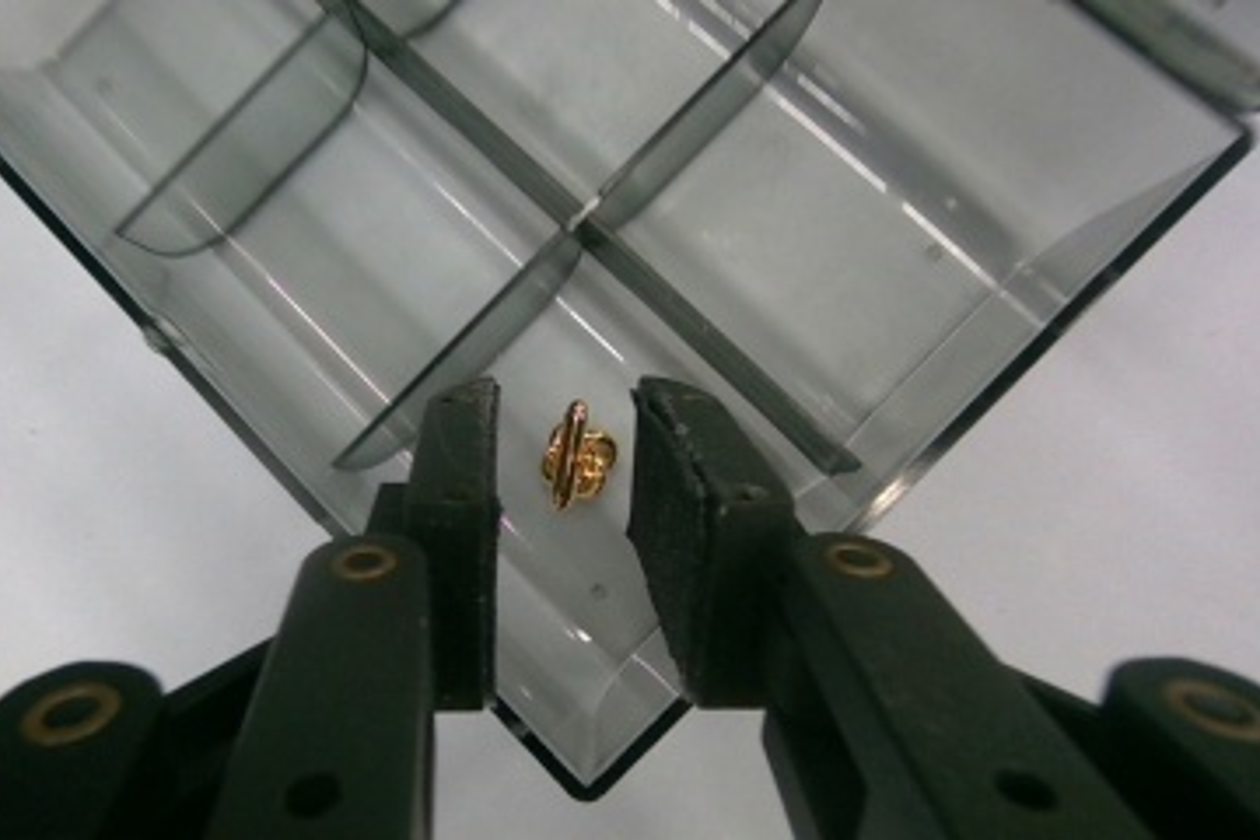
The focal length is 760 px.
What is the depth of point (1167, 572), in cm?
13.3
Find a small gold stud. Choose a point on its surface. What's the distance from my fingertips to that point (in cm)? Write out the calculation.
Where the fingertips would meet: at (583, 463), depth ≈ 11.2 cm
Small gold stud: at (579, 463), depth ≈ 13.9 cm
Ahead = object depth - fingertip depth = 13.9 - 11.2 = 2.7 cm
Right of the fingertips ≈ 0.1 cm
Down from the fingertips ≈ 0.2 cm
Distance = sqrt(ahead^2 + right^2 + down^2) = sqrt(2.7^2 + 0.1^2 + 0.2^2) = 2.7 cm
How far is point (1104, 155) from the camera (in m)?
0.140
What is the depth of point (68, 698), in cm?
5.8
